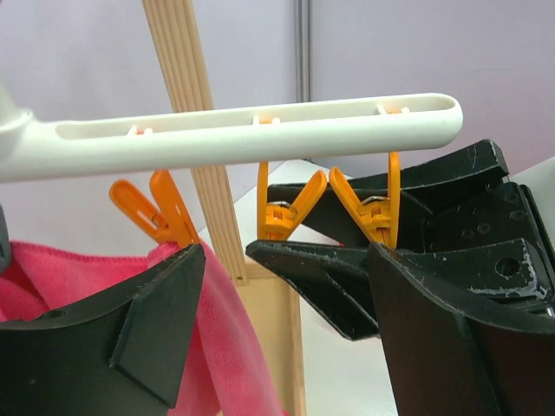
the orange clip at (375, 214) left/right of gripper:
right
the orange clip at (375, 214) along-axis offset from fingertips:
3.0 centimetres
